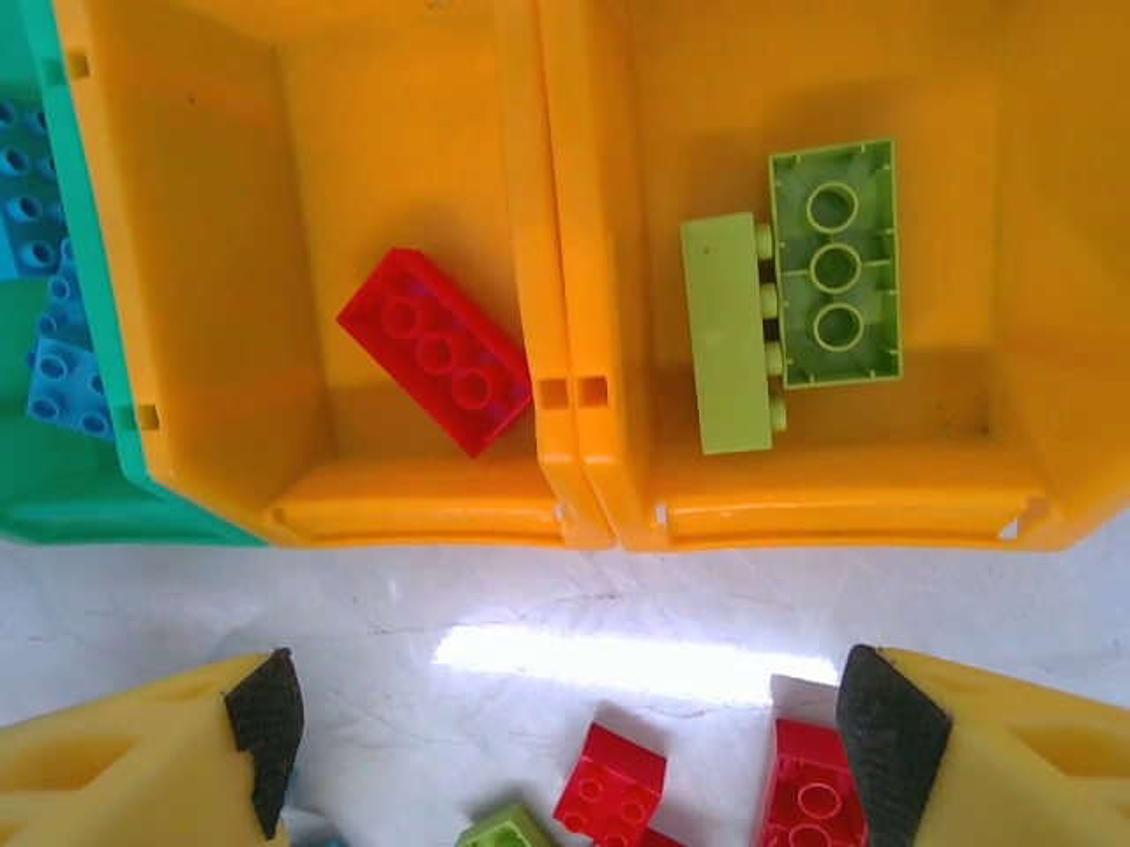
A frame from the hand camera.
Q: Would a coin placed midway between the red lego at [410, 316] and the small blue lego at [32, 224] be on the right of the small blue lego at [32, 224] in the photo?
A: yes
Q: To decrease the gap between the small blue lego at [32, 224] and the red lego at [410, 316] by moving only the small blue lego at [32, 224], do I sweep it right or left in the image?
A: right
